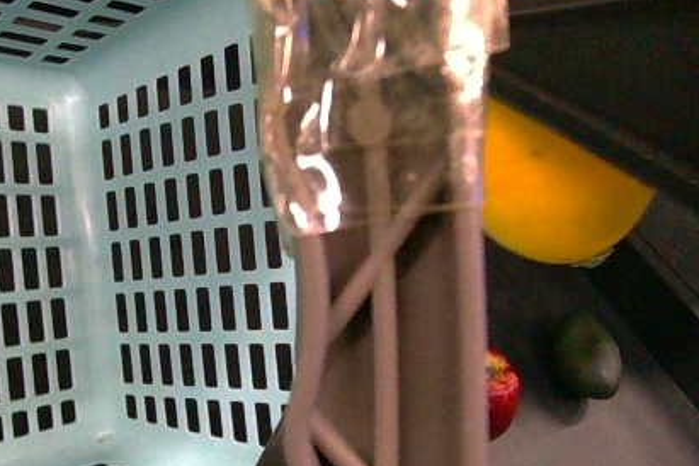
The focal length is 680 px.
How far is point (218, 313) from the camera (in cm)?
28.4
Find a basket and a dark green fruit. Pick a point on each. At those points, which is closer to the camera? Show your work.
Basket: pixel (5, 272), depth ≈ 31.5 cm
Dark green fruit: pixel (589, 366), depth ≈ 68.6 cm
Compare the depths: 31.5 < 68.6
Closer to the camera: basket
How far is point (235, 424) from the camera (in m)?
0.285
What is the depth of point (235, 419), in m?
0.285
